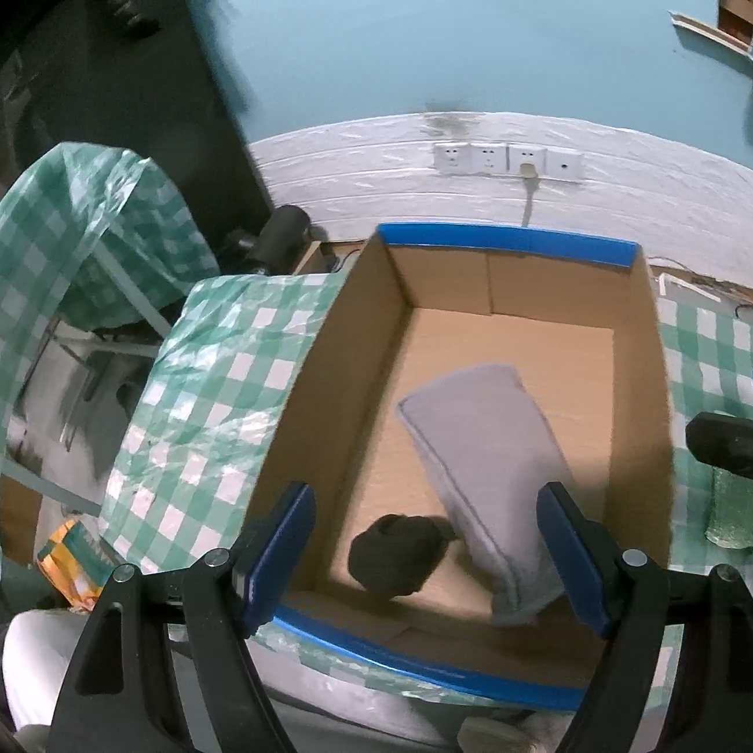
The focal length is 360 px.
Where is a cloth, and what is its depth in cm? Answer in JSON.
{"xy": [485, 445], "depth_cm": 25.2}
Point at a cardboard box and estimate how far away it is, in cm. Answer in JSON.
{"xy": [415, 312], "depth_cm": 37.5}
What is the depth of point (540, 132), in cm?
59.1
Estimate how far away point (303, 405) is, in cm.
23.2
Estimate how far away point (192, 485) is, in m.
0.321
